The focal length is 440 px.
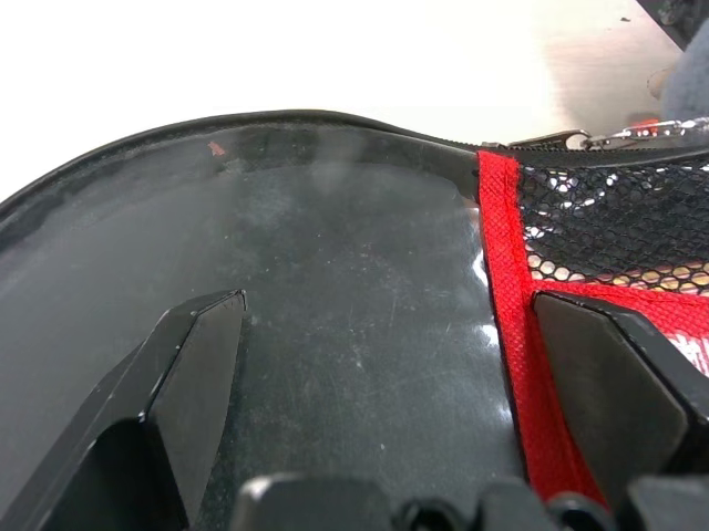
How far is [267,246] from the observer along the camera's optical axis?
12.3 cm

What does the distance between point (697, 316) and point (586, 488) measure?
0.045m

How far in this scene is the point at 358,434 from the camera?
0.094 meters

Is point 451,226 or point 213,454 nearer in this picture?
point 213,454

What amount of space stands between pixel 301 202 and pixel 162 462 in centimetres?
8.4

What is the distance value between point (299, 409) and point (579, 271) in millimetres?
77

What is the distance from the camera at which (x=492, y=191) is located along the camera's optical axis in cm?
12.2

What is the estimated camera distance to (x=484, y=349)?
0.104 meters

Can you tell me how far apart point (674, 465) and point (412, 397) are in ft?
0.161

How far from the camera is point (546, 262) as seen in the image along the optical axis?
11.1cm

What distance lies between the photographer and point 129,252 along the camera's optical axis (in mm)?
123

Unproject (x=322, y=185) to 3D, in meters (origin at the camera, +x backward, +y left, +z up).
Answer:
(-0.132, 0.009, 0.025)

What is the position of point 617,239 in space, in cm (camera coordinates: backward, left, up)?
(-11.4, -7.0, 0.7)

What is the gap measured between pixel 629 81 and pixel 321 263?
0.172 meters

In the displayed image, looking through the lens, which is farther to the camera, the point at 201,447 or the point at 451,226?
the point at 451,226

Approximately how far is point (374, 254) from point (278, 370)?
39mm

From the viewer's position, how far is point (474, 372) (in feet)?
0.331

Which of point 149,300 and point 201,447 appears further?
point 149,300

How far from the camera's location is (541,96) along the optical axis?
0.194 metres

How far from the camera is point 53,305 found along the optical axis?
114mm

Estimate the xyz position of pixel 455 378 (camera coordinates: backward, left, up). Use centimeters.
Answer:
(-10.0, -2.4, -2.6)
